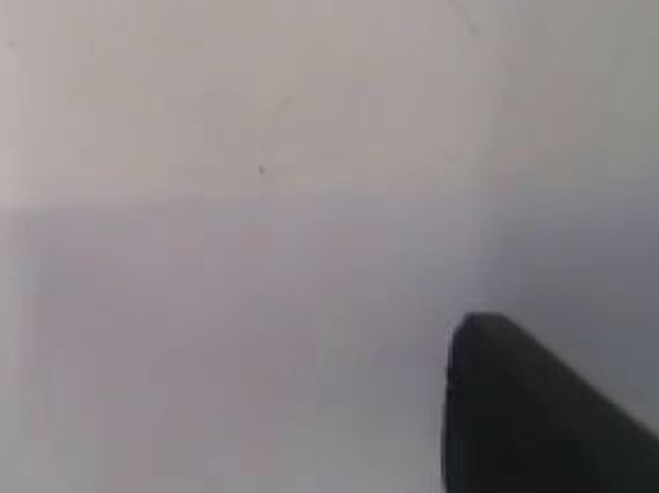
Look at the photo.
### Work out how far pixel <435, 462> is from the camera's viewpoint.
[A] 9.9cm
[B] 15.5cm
B

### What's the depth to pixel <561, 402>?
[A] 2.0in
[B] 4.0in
B

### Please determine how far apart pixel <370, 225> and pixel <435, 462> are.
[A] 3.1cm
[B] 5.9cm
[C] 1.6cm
A

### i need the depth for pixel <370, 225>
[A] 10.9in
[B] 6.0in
B

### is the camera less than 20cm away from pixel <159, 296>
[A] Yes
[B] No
A

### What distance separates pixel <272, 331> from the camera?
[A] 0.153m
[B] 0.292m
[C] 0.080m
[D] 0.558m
A

